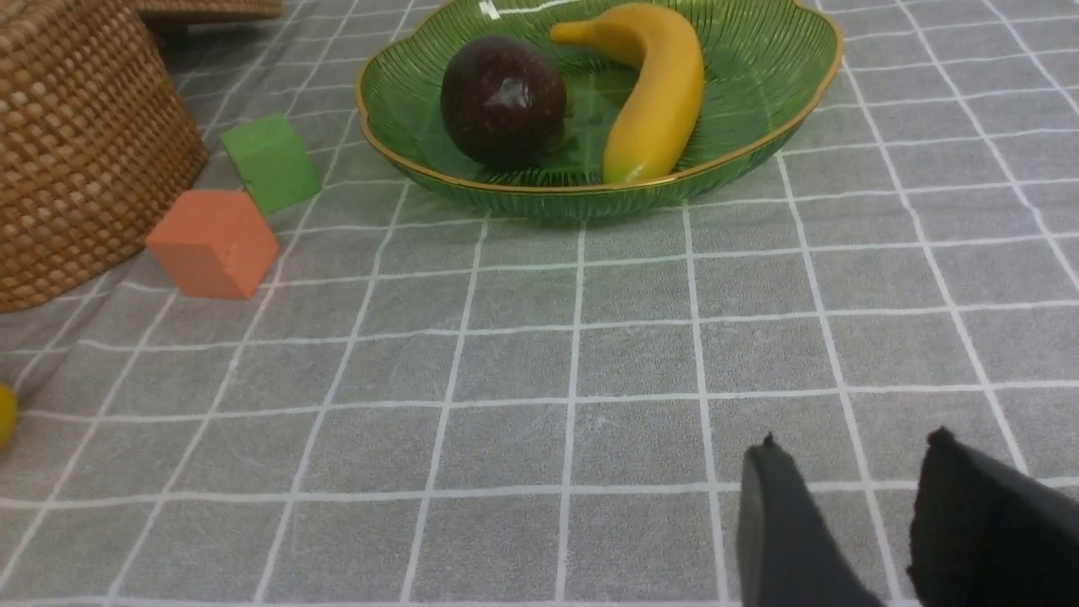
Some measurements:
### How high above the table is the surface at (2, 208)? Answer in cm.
5.0 cm

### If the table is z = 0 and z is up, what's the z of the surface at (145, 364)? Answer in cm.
0.0 cm

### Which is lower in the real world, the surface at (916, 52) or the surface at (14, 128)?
the surface at (916, 52)

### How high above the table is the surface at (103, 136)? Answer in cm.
5.7 cm

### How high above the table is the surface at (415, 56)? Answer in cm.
3.2 cm

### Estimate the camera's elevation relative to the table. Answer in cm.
22.1 cm

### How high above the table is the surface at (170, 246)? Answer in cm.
3.3 cm

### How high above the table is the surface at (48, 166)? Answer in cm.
5.8 cm

